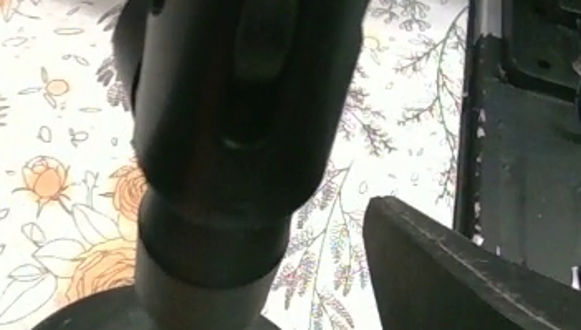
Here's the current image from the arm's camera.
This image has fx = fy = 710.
3D dist the spot at pixel <494, 78> to the spot at pixel <490, 72>:
0.004m
measured depth of the spot at pixel <333, 201>:
0.282m
estimated depth of the spot at pixel <212, 130>:
0.071m
point-to-point distance the spot at pixel <429, 188>–the spot at pixel <212, 130>:
0.234m
estimated 3D distance, the spot at pixel <388, 234> to the spot at pixel <333, 201>:
0.144m
deeper of the spot at pixel <437, 194> and the spot at pixel <388, 234>:
The spot at pixel <437, 194>
camera-to-spot at pixel <490, 72> distance:
0.344m
